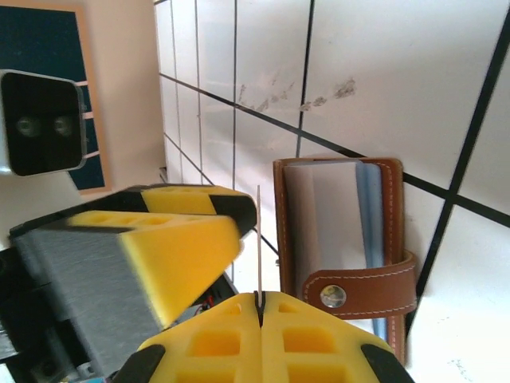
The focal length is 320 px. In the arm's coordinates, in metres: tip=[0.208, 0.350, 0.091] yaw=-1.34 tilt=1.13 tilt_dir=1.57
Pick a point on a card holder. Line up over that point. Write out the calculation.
Card holder: at (343, 231)
Spot straight below the gripper: (437, 254)
Gap right in the picture: about -0.037 m
Gap up in the picture: about 0.000 m
Picture right, in the arm's axes = (cos(yaw), sin(yaw)) = (cos(-1.34), sin(-1.34)) = (0.229, -0.973)
Picture up, in the arm's axes = (-sin(yaw), cos(yaw)) = (0.973, 0.229)
Move = gap right * picture right + gap up * picture up = -0.037 * (0.229, -0.973) + 0.000 * (0.973, 0.229) = (-0.008, 0.036) m
New position = tip + move = (0.208, 0.350) + (-0.008, 0.036) = (0.200, 0.386) m
Distance to move = sqrt((-0.008)^2 + 0.036^2) = 0.037 m
Lined up before the move (within 0.02 m)? 0.037 >= 0.02, so no
